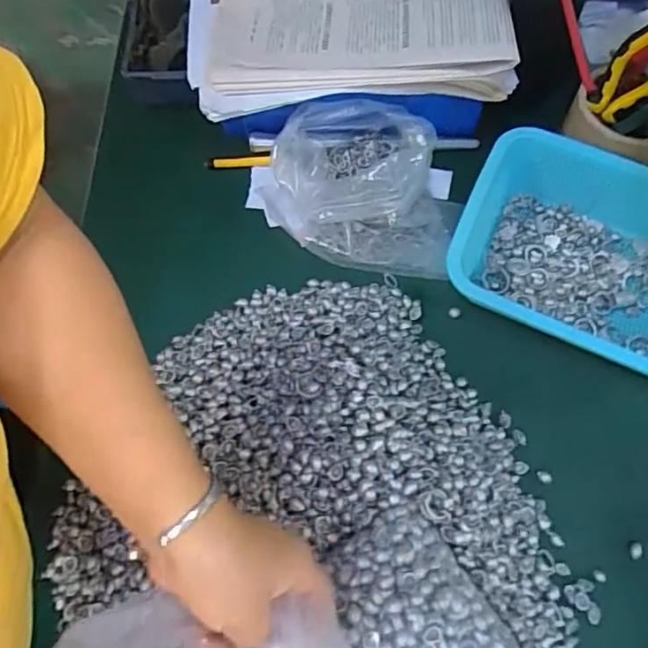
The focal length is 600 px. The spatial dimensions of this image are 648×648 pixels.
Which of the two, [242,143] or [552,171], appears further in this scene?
[242,143]

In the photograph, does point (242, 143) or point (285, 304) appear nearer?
point (285, 304)

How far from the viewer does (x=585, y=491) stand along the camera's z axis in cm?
49.8

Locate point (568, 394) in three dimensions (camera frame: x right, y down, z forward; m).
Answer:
(0.218, 0.061, 0.523)

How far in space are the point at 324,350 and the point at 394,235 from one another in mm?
147

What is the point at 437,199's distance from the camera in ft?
2.00

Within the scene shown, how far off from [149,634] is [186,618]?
0.068 feet

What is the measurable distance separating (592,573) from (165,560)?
33.3 centimetres

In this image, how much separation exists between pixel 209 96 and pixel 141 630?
419mm

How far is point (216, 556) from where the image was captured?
0.33 meters

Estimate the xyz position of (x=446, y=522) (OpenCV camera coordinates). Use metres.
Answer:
(0.090, 0.140, 0.439)

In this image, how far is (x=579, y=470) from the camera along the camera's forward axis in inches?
19.82

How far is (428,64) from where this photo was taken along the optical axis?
0.51m

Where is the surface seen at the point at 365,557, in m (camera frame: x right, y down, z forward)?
(0.030, 0.153, 0.415)

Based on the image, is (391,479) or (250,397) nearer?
(391,479)

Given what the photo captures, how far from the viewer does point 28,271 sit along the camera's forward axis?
308 mm

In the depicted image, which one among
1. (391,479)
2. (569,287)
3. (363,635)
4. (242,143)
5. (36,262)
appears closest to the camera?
(36,262)

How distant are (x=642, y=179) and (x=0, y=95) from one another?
1.717 ft

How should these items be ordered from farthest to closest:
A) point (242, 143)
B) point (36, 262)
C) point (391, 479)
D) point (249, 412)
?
point (242, 143) > point (249, 412) > point (391, 479) > point (36, 262)

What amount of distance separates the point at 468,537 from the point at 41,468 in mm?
341

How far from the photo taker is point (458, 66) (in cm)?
50.5

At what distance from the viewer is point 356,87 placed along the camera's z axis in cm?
52.8

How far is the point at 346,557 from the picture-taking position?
0.42 meters
